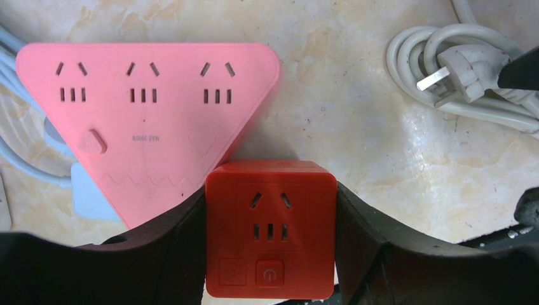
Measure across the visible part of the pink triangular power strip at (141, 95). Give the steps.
Actual size ≈ 10.2 cm
Edge pixels: (71, 147), (214, 43)
Size in the image = sqrt((214 - 71)^2 + (147 - 43)^2) = 177 px
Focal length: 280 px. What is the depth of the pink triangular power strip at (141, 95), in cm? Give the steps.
Depth = focal length * actual size / size in the image = 280 * 10.2 / 177 = 16.1 cm
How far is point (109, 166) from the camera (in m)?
0.156
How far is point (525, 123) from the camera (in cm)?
16.9
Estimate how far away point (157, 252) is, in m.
0.067
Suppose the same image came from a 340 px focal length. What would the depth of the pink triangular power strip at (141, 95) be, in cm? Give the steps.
Depth = focal length * actual size / size in the image = 340 * 10.2 / 177 = 19.6 cm
